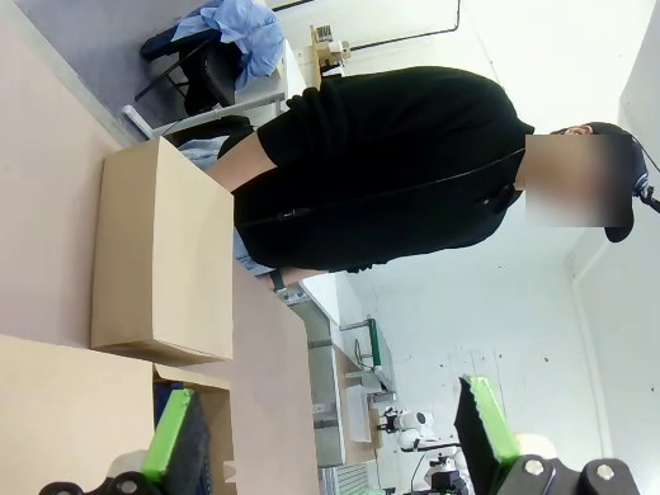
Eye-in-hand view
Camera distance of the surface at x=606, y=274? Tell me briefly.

Around 3.29 metres.

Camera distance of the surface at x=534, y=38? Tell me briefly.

Around 2.94 metres.

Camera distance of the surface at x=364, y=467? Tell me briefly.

Around 2.50 metres.

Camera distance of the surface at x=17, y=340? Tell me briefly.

Around 0.29 metres.

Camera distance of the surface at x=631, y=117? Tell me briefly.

Around 2.78 metres.

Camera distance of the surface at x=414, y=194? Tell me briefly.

Around 0.79 metres.

